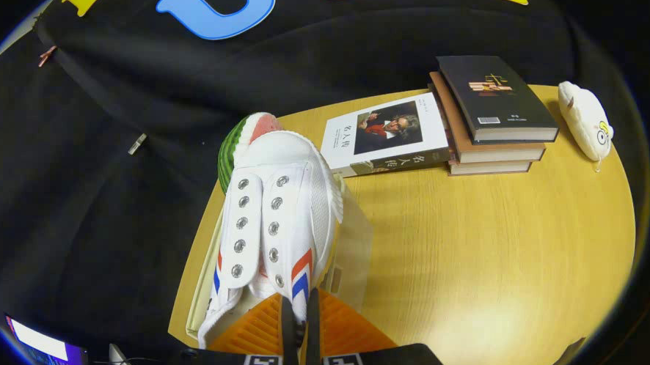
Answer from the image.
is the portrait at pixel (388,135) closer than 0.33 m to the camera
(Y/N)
N
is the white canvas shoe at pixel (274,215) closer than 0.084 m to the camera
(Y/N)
N
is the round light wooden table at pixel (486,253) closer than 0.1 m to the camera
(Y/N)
N
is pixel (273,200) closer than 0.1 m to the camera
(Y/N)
N
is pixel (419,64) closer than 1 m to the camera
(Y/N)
Y
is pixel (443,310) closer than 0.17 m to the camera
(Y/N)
N
